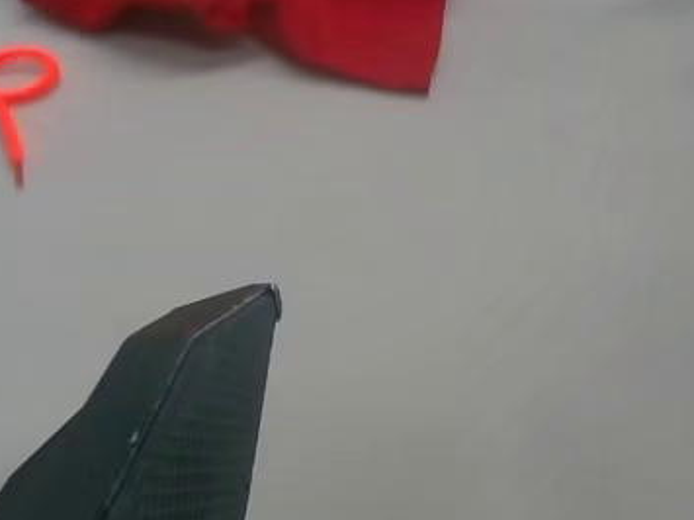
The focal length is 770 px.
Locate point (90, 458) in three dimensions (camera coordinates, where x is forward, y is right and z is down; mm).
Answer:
(64, -20, 16)

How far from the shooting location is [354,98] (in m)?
0.303

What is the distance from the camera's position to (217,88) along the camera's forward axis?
0.306 m

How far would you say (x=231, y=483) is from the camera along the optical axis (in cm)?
8.1

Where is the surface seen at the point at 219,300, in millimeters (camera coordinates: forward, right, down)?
(96, -15, 5)

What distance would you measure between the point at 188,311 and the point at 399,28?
0.880 feet

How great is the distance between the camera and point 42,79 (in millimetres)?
299

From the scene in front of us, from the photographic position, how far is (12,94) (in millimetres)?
292

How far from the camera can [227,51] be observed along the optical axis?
12.73 inches

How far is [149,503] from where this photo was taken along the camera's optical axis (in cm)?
6.5

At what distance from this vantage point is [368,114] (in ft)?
0.970

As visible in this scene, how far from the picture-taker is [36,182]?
0.265 metres

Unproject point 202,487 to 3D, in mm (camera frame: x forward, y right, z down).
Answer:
(74, -13, 21)
